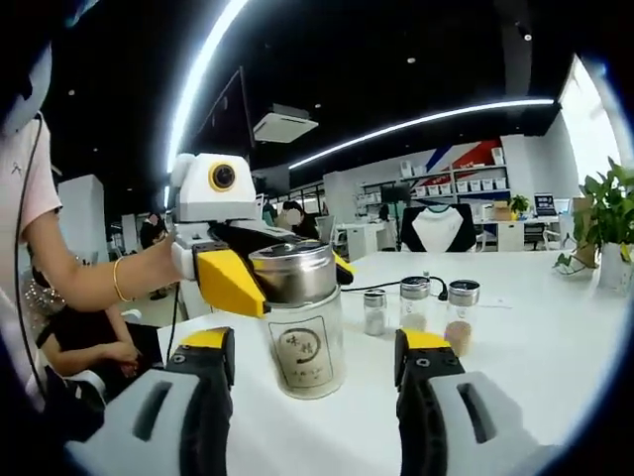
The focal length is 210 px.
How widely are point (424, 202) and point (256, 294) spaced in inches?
212.04

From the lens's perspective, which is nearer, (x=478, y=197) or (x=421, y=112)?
(x=421, y=112)

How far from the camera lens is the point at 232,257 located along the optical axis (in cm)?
9.6

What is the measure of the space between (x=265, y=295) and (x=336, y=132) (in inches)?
179.81

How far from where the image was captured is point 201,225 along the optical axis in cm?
16.5

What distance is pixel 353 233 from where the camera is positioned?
11.840ft

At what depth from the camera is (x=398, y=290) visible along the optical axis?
58.8 cm

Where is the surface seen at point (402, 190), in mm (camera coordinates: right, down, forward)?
(1639, -855, 3564)

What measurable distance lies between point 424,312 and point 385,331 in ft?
0.354

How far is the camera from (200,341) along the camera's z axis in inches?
3.44

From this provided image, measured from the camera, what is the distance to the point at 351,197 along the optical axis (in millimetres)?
5837

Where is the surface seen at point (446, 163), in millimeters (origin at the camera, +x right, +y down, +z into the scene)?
(3248, -1818, 4157)

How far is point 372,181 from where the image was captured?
18.096 feet

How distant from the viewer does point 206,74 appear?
1.656m

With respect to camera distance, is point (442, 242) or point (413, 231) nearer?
point (442, 242)

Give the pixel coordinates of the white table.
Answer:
[535, 337]

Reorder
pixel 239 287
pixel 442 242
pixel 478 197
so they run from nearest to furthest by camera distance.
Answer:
pixel 239 287 < pixel 442 242 < pixel 478 197

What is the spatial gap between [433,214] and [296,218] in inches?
60.64
